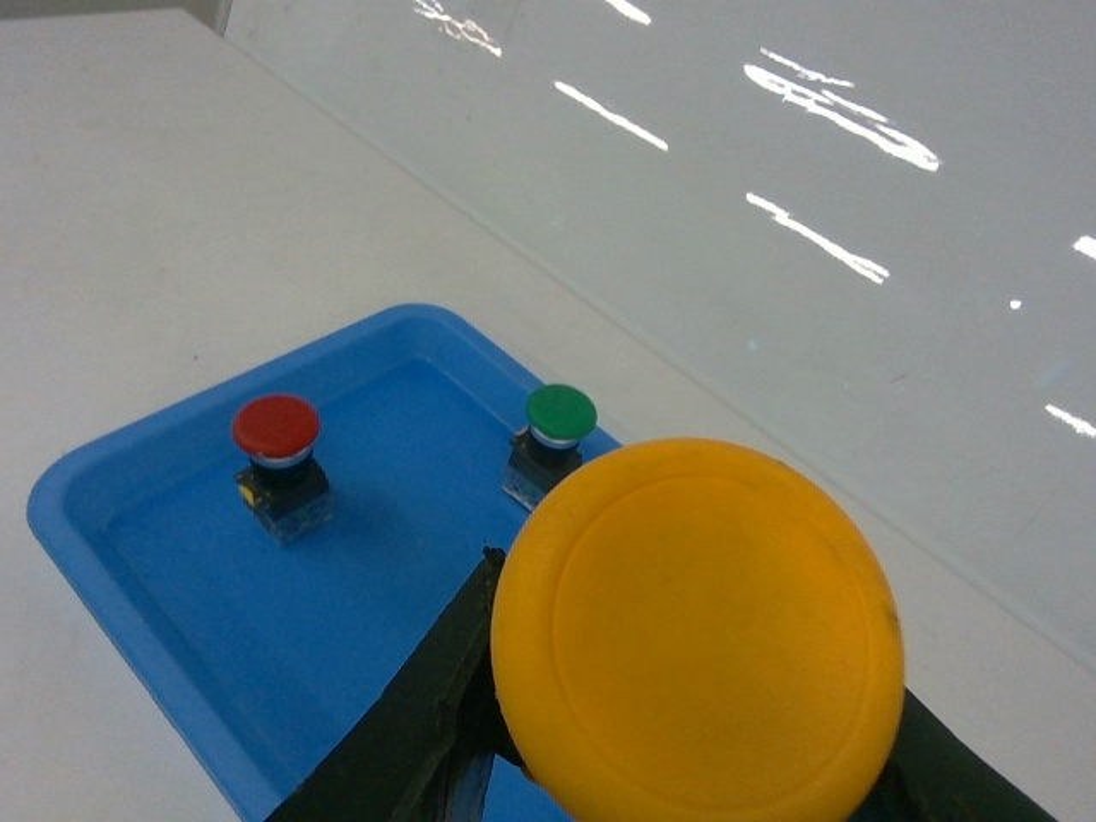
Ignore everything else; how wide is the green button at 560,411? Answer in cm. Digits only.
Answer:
3.6
